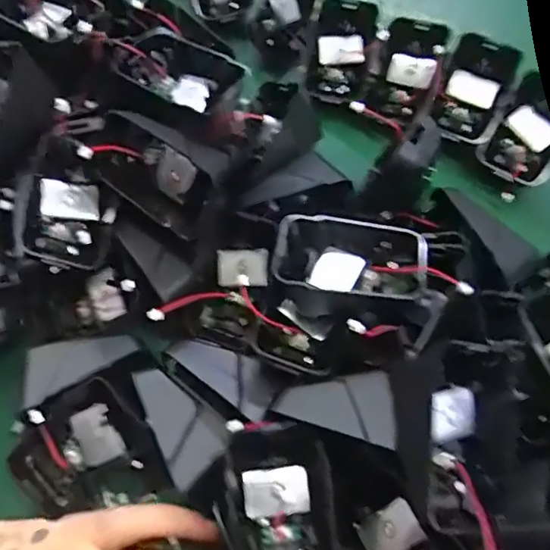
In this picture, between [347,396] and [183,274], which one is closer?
[347,396]

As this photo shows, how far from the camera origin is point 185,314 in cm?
30.7

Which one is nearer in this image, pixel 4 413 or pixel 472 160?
pixel 4 413

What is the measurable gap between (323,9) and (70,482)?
0.336 meters

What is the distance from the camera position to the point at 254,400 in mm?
277

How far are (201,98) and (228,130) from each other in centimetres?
2.6

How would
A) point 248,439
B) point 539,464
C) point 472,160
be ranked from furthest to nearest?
point 472,160 > point 248,439 > point 539,464

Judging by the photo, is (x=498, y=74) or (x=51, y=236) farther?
(x=498, y=74)

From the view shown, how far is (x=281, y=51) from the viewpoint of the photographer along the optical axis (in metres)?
0.419

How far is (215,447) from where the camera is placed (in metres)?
0.273

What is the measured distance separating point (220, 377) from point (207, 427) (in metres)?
0.025

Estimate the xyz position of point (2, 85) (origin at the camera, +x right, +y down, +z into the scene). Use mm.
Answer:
(-150, -104, 312)

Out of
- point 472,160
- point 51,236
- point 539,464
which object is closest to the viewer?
point 539,464

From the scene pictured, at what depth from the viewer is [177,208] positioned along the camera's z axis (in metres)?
0.302

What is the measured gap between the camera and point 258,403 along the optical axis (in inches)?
10.90

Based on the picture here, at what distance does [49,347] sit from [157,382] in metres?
0.063

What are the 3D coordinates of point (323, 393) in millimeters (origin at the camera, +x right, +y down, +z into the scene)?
(23, 55, 262)

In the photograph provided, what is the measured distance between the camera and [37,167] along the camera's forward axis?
296 millimetres

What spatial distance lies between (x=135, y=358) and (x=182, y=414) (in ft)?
0.121

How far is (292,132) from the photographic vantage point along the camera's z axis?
33.7 cm

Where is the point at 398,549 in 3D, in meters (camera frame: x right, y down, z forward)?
(0.056, 0.124, 0.256)

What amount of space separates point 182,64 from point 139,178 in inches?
3.04

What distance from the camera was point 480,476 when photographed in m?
0.223
